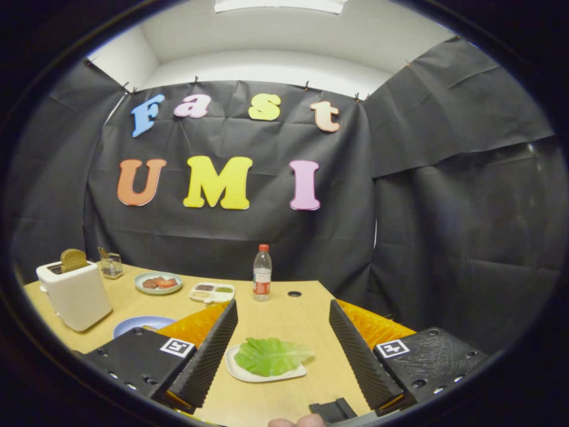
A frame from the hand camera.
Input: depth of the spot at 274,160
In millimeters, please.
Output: about 1030mm
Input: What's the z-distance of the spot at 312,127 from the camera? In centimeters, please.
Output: about 106.2cm
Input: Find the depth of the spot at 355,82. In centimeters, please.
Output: about 110.5cm
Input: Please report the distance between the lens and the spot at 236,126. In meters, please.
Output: about 0.990m
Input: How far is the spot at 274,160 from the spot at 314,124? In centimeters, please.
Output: about 38.7cm
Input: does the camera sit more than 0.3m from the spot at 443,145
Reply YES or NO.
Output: YES
